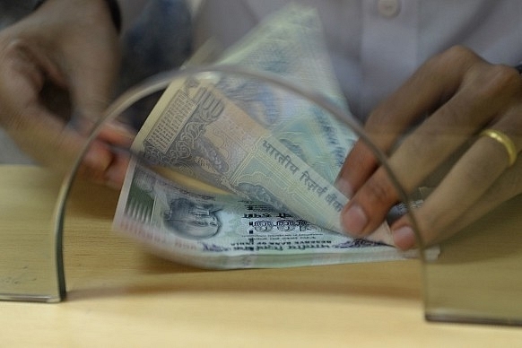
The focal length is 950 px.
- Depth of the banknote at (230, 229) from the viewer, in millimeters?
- That's 461 mm.
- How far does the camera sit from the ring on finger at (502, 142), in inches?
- The depth is 17.5 in.
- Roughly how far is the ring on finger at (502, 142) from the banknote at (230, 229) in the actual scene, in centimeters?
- The distance is about 13.5 cm.
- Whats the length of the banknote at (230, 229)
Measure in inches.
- It comes to about 6.0 in.
